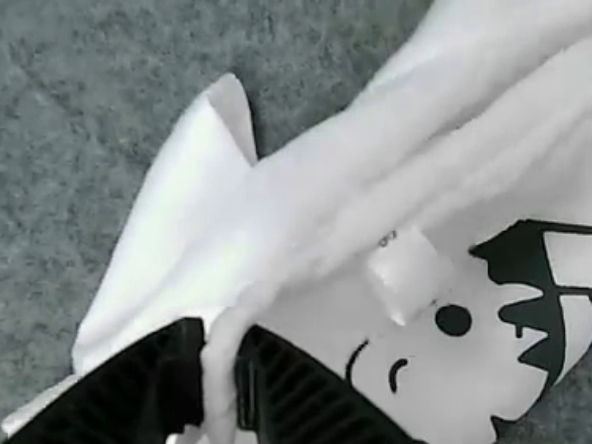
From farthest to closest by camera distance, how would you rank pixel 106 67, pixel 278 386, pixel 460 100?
1. pixel 106 67
2. pixel 460 100
3. pixel 278 386

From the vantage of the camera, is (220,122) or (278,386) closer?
(278,386)

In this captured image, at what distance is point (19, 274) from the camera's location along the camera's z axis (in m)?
0.213

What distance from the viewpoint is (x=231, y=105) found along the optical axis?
217mm

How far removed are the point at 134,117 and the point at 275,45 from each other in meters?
0.049

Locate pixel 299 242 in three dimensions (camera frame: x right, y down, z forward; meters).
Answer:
(0.001, 0.005, 0.180)

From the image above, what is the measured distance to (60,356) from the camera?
21.7 cm

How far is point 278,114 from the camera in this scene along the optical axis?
223 mm

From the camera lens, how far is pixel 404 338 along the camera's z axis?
203 millimetres

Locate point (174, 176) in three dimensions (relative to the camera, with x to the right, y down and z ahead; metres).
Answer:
(-0.035, -0.013, 0.206)

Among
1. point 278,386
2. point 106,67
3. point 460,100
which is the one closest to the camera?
point 278,386

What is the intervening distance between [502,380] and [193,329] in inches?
4.48

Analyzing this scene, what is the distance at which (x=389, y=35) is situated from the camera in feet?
0.744

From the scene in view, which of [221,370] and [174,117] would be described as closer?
[221,370]

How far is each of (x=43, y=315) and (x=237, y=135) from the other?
8.1cm

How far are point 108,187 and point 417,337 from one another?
0.333 feet

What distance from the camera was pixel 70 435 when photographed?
95 millimetres

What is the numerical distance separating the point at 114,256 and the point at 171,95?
0.171 ft

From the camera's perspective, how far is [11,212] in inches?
8.35

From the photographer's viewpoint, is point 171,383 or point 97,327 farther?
point 97,327

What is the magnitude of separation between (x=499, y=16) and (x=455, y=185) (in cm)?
4.7

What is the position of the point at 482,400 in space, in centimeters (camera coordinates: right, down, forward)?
(5.2, 5.0, 20.7)

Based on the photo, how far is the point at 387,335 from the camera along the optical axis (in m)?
0.201
